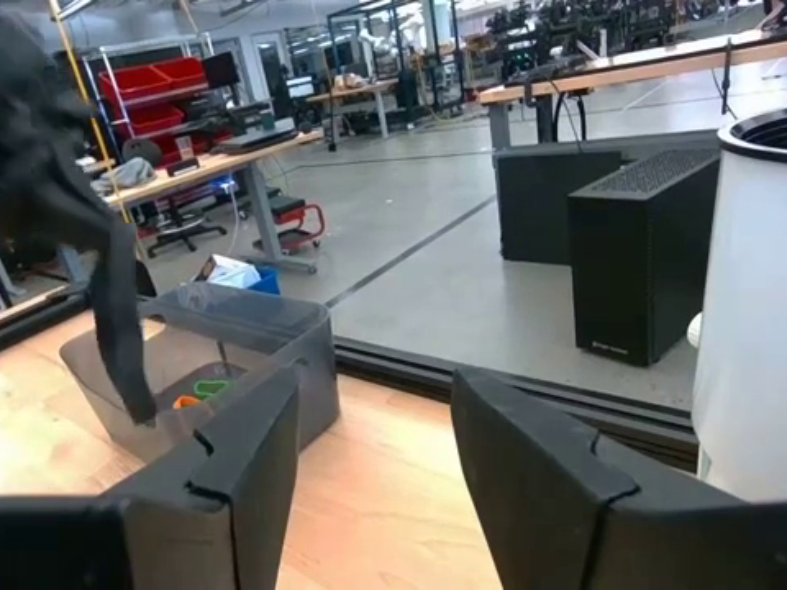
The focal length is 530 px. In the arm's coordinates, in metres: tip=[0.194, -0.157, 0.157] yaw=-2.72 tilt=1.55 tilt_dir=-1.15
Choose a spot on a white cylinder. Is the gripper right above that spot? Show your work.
White cylinder: pixel (769, 377)
Going straight down, the gripper lands: below the image
Error right in the image ≈ 0.094 m
Error up in the image ≈ 0.017 m
Image right, in the arm's axes = (cos(yaw), sin(yaw)) = (cos(-2.72), sin(-2.72)) = (-0.912, -0.409)
Image up, in the arm's axes = (-sin(yaw), cos(yaw)) = (0.409, -0.912)
Move = error right × image right + error up × image up = 0.094 × (-0.912, -0.409) + 0.017 × (0.409, -0.912) = (-0.079, -0.054) m
Goal = tip + move = (0.194, -0.157) + (-0.079, -0.054) = (0.115, -0.211) m
Distance to move = √((-0.079)² + (-0.054)²) = 0.096 m
Lined up (within 0.02 m)? 0.096 ≥ 0.02, so no
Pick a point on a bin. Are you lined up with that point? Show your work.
Bin: pixel (227, 333)
Going straight down, the gripper lands: below the image
Error right in the image ≈ -0.129 m
Error up in the image ≈ 0.345 m
Image right, in the arm's axes = (cos(yaw), sin(yaw)) = (cos(-2.72), sin(-2.72)) = (-0.912, -0.409)
Image up, in the arm's axes = (-sin(yaw), cos(yaw)) = (0.409, -0.912)
Move = error right × image right + error up × image up = -0.129 × (-0.912, -0.409) + 0.345 × (0.409, -0.912) = (0.259, -0.262) m
Goal = tip + move = (0.194, -0.157) + (0.259, -0.262) = (0.453, -0.419) m
Distance to move = √(0.259² + (-0.262)²) = 0.368 m
Lined up (within 0.02 m)? 0.368 ≥ 0.02, so no
